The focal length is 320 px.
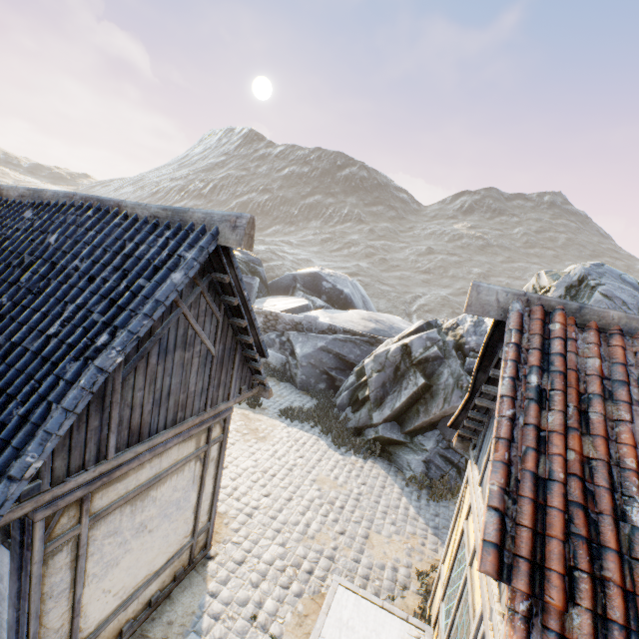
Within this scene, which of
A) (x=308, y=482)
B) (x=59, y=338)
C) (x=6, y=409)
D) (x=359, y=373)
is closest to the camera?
(x=6, y=409)

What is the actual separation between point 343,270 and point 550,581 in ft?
169

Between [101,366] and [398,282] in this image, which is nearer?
[101,366]

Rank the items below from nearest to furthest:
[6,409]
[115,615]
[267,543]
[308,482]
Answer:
[6,409] < [115,615] < [267,543] < [308,482]

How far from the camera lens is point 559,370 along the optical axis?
288cm

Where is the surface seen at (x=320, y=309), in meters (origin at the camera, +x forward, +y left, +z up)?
(23.48, -0.11, 0.77)

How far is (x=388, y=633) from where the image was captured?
15.3 ft

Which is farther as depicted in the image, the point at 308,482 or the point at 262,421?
the point at 262,421

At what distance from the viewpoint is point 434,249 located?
71438 mm

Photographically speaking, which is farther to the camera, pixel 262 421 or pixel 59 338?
pixel 262 421

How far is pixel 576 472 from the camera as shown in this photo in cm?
244

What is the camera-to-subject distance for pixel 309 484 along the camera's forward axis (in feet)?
28.2

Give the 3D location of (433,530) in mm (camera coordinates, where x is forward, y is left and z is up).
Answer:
(7828, -2801, -5174)

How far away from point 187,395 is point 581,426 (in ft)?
15.1

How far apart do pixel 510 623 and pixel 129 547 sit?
178 inches

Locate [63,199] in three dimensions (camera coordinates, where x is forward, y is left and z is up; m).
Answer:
(4.79, 3.84, 1.80)

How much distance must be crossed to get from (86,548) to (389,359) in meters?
9.78

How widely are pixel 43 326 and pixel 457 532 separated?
251 inches

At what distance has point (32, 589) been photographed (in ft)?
10.4

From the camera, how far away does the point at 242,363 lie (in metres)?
5.84

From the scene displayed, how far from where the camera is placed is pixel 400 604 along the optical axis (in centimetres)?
587

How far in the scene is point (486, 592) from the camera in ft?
10.0

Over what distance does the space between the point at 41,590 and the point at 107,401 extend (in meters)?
1.97
